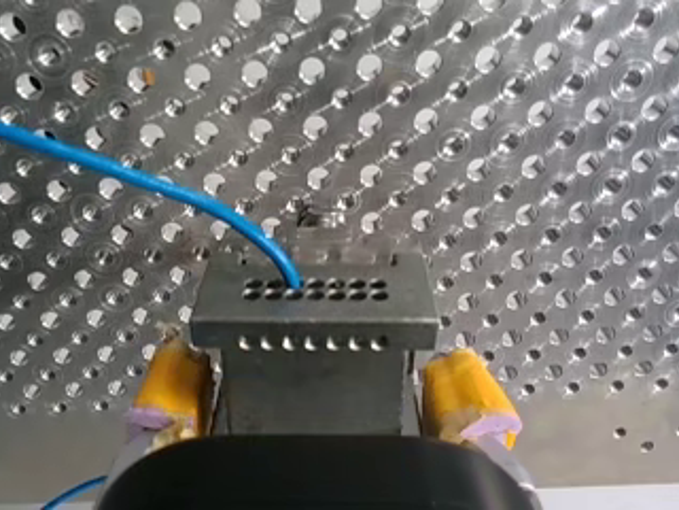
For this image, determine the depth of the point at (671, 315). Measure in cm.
~28.0 cm.

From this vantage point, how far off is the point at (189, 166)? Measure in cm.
~24.1 cm.

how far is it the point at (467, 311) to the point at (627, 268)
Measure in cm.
~6.5 cm.

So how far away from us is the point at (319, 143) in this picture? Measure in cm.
~23.7 cm.

